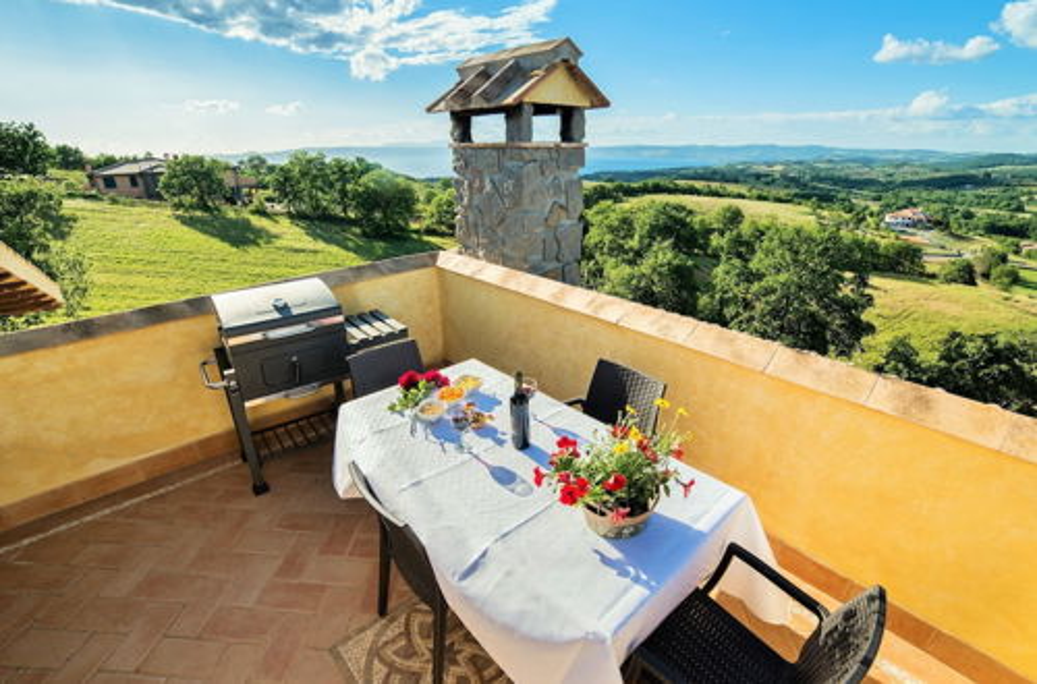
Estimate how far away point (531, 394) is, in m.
2.36
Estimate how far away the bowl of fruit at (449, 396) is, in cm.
259.5
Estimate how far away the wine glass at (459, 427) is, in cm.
239.0
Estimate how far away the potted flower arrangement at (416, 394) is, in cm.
255.9
